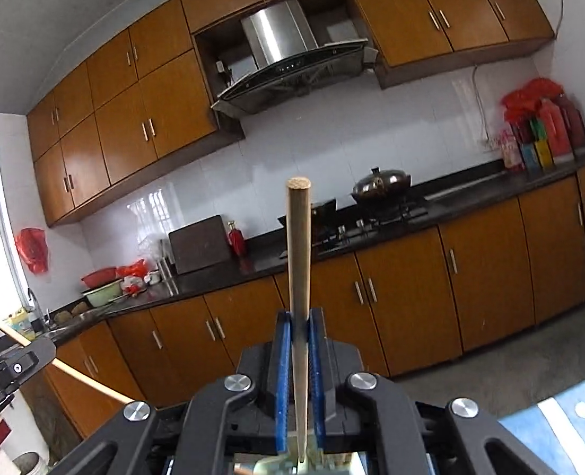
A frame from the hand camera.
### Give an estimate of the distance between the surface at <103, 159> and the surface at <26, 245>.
Roughly 0.85 m.

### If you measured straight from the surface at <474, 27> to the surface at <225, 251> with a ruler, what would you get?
Estimated: 1.96 m.

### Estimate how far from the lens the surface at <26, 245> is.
I'd say 1.71 m.

